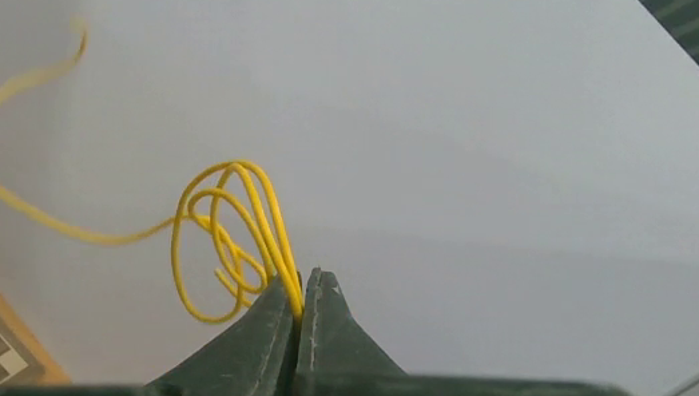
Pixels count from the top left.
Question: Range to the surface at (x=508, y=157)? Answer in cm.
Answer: The camera is 72.3 centimeters from the surface at (x=508, y=157).

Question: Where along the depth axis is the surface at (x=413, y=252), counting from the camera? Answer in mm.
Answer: Estimated at 755 millimeters.

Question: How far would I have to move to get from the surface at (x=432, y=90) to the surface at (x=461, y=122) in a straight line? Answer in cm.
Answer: Roughly 5.4 centimeters.

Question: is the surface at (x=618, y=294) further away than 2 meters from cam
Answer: nope

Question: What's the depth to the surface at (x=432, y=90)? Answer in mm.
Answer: 728 millimeters.

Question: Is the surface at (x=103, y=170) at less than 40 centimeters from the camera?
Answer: nope

